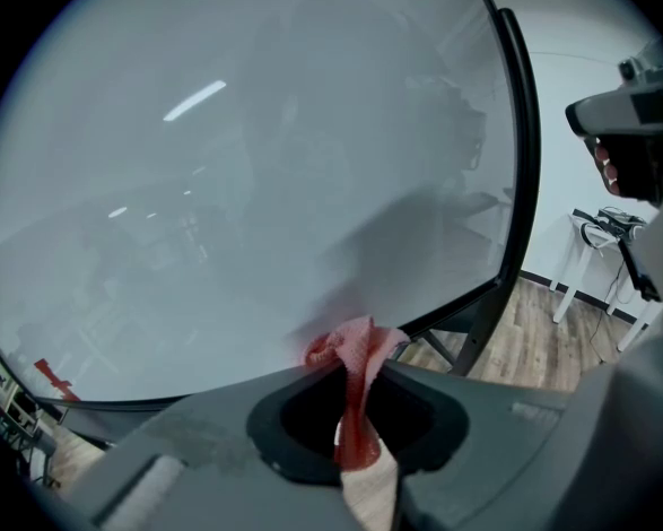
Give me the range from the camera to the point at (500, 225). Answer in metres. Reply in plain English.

The depth of the point at (500, 225) is 0.126 m.

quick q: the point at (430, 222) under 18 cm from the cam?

yep

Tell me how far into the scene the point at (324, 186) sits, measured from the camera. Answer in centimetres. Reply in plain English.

The estimated depth of the point at (324, 186) from the camera is 8.6 cm.

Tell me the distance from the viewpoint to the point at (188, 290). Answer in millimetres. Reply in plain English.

The estimated depth of the point at (188, 290) from the camera is 102 mm.

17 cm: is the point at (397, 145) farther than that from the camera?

nope

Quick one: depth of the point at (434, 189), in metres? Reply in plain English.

In camera coordinates, the point at (434, 189) has a depth of 0.096 m.

